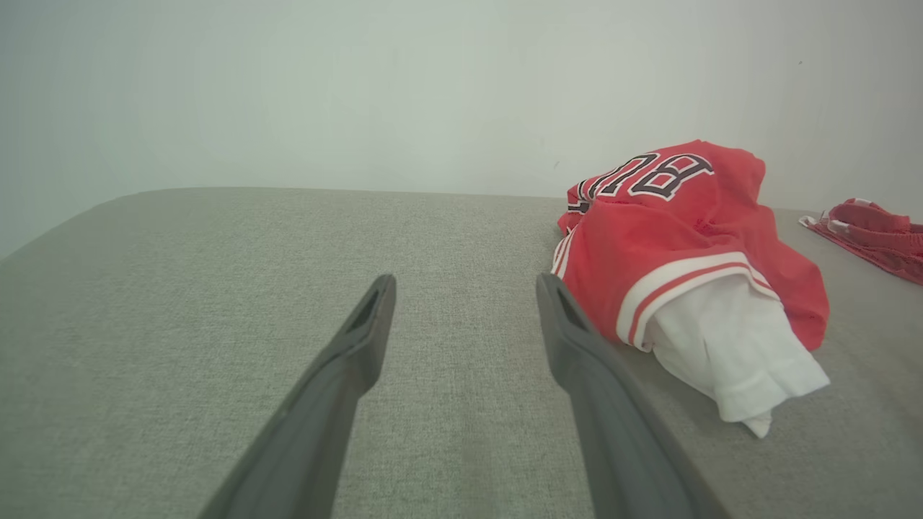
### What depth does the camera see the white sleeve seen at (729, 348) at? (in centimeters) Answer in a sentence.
Measured from the camera, the white sleeve seen at (729, 348) is 17.1 cm away.

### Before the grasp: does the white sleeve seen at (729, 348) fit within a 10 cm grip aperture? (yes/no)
yes

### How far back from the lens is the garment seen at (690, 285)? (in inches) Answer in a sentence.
Along the camera's viewing axis, the garment seen at (690, 285) is 6.7 in out.

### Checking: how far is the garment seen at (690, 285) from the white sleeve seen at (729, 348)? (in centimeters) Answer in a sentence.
From the garment seen at (690, 285) to the white sleeve seen at (729, 348) it is 3.8 cm.

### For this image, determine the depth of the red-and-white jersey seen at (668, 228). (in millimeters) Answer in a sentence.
Along the camera's viewing axis, the red-and-white jersey seen at (668, 228) is 190 mm out.

